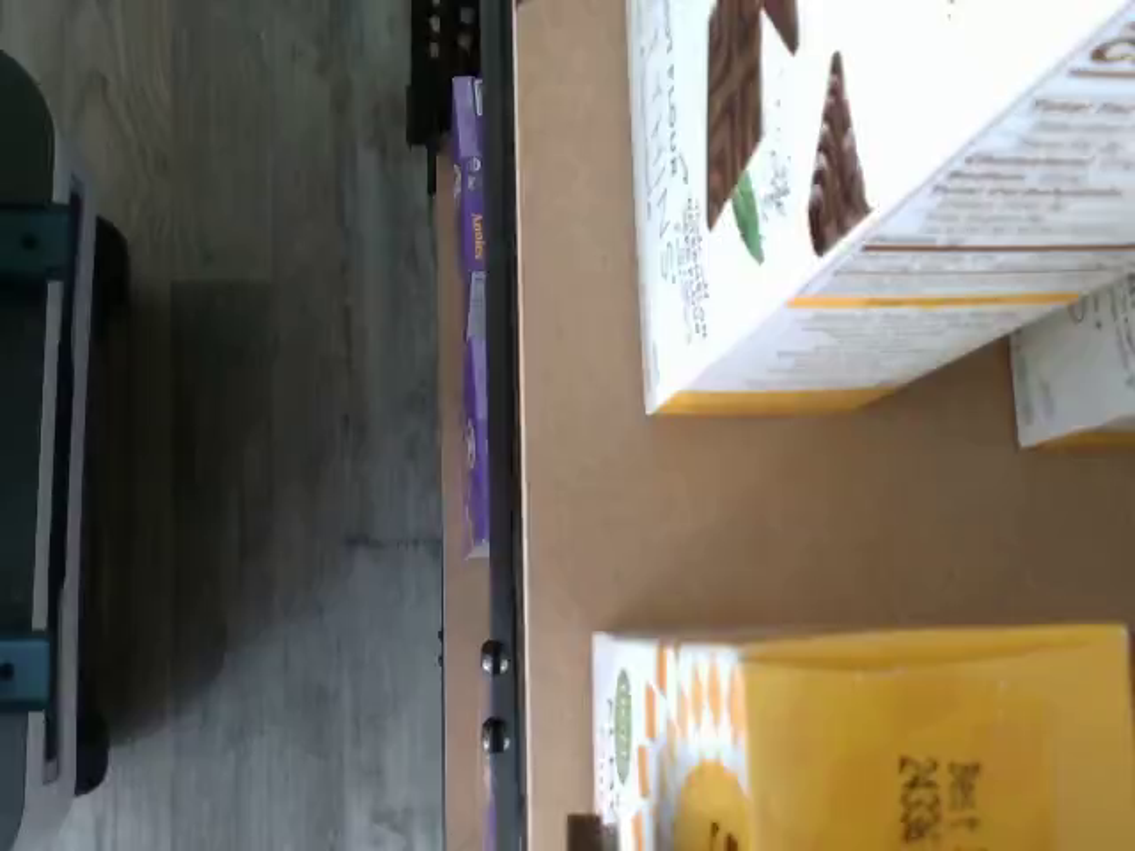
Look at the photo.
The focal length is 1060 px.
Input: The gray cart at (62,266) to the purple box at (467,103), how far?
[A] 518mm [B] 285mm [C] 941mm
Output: [B] 285mm
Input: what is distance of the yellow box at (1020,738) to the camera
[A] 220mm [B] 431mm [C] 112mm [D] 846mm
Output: [C] 112mm
